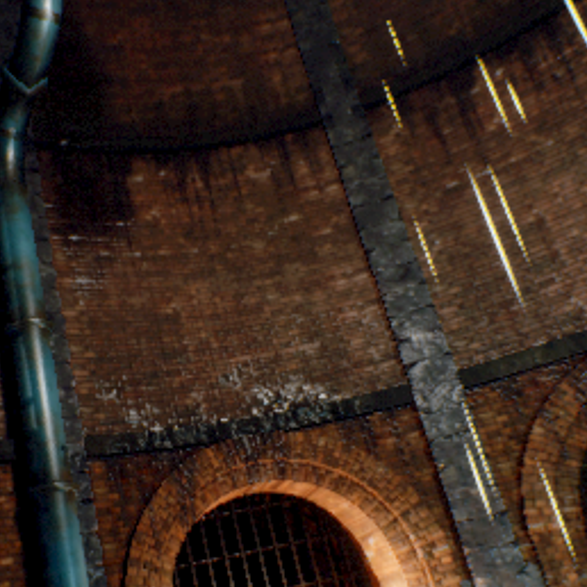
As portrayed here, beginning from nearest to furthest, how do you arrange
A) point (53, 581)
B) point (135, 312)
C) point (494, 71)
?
point (53, 581) < point (135, 312) < point (494, 71)

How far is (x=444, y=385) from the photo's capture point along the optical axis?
10.6 m

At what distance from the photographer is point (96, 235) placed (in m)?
10.9

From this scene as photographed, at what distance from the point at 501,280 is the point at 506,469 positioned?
276 cm

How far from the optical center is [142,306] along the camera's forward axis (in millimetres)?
10681

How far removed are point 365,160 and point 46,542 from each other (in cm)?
766

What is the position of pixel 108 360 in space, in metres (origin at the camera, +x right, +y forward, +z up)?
(-2.64, 9.99, -0.97)

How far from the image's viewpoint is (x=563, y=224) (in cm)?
1117

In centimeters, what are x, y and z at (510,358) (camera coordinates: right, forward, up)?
(298, 1070, -98)

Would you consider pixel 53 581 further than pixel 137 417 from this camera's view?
No

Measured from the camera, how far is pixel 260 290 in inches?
450

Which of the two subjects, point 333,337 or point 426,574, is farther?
point 333,337

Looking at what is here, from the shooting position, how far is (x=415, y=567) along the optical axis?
9.87 meters

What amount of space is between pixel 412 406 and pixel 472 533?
76.2 inches

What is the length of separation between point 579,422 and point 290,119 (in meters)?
6.55

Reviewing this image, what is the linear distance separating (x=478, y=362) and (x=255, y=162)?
4.84 meters

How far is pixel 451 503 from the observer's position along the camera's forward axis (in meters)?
9.99

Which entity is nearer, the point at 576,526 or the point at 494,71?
the point at 576,526

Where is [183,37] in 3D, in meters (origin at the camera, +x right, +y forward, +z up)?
(-2.00, 13.06, 4.38)

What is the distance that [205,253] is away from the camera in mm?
11506

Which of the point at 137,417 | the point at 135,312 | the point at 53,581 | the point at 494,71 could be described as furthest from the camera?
the point at 494,71

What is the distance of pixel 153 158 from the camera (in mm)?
12064

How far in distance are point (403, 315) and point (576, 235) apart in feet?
8.50
